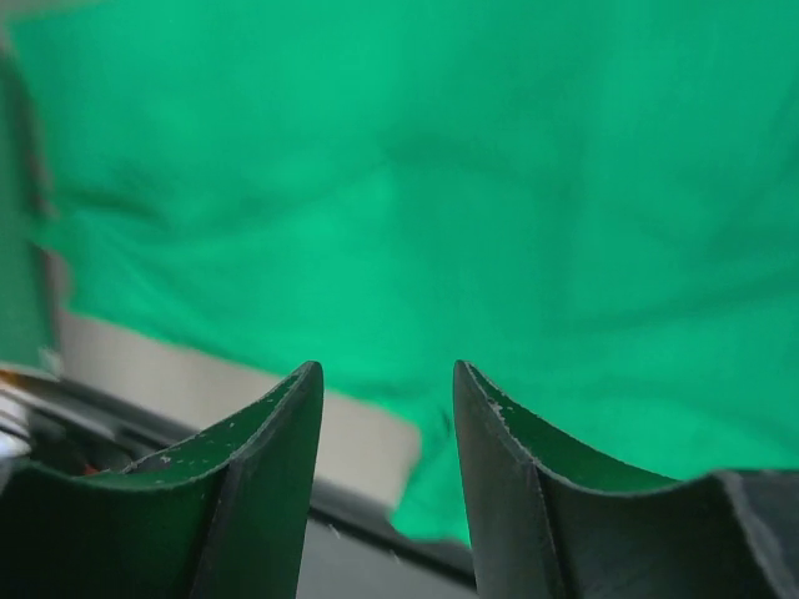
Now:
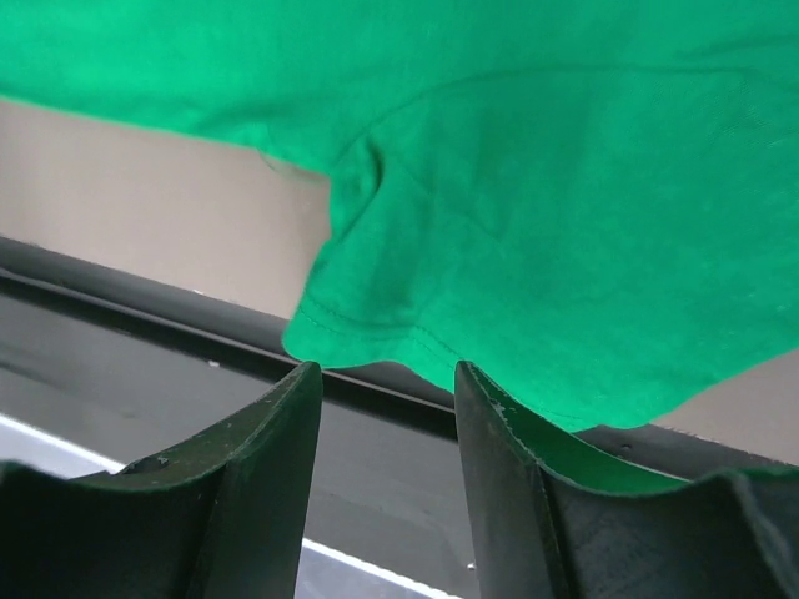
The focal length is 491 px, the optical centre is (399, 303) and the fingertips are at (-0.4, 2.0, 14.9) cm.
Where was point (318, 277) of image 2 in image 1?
[414, 486]
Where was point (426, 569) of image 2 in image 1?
out of view
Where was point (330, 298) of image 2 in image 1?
[420, 497]
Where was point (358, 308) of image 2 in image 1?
[435, 503]
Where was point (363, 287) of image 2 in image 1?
[440, 493]
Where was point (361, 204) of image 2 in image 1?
[440, 445]
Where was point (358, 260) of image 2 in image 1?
[437, 477]
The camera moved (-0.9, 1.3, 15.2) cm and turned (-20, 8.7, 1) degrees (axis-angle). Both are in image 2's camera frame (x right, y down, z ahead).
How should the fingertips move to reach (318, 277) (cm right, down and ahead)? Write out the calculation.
Same point in image 1: (414, 486)
Lens distortion: small
With the camera's turn undone = (414, 486) rotated by (20, -8.7, -1) degrees = (341, 307)
Parallax in y = 307 - 277 = 30 px
Pixels from centre = 307 - 303 = 4 px
Depth = (focal length · move down - pixels from centre · move ahead) / parallax = (491 · 1.3 - 4 · 15.2) / 30 = (638.3 - 60.8) / 30 = 577.5 / 30 = 19.2 cm
Right of the camera = (x - centre x) · depth / focal length = (318 - 399) · 19.2 / 491 = -3.2 cm
Down from the camera = (y - centre y) · depth / focal length = (277 - 303) · 19.2 / 491 = -1.0 cm
From the fingertips = (right, down, depth) - fingertips = (-3.2, -1.0, 19.2) - (-0.4, 2.0, 14.9) = (-2.8, -3.0, 4.3) cm
Between the fingers? no
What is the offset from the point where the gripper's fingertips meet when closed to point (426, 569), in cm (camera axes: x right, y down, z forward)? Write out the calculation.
Same point in image 1: out of view, so can't triangulate
Depth by eye ≈ 27.2 cm
Right of the camera ≈ 1.5 cm
Down from the camera ≈ 14.9 cm
From the fingertips = (right, down, depth) - fingertips = (1.5, 14.9, 27.2) - (-0.4, 2.0, 14.9) = (1.9, 12.9, 12.3) cm
Between the fingers? no
